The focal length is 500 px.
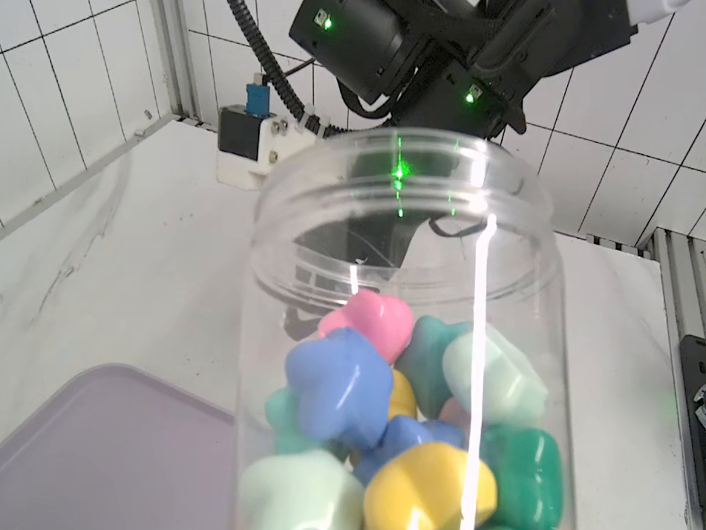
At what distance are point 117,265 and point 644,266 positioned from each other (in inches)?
23.74

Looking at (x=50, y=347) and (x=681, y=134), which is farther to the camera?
(x=681, y=134)

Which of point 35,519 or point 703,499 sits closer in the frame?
point 35,519

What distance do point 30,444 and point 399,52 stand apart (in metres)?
0.361

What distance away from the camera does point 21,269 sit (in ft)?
1.696

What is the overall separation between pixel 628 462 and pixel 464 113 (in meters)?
0.316

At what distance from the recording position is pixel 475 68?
0.266 m

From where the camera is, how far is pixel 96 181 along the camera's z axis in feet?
2.081

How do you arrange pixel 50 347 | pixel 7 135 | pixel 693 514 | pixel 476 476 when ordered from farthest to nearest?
pixel 7 135, pixel 50 347, pixel 693 514, pixel 476 476

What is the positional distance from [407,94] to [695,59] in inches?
17.85

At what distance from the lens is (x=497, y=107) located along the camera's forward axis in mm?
283

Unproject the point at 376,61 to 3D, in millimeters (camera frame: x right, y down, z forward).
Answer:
(14, -96, 269)

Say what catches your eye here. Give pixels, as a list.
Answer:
- candies (393, 497)

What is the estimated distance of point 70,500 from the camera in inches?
13.58

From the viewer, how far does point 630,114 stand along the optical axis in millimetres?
610

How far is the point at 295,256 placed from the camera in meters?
0.081

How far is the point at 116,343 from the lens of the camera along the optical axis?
45.6 centimetres

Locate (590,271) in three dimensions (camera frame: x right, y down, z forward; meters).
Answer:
(0.286, 0.009, 0.584)
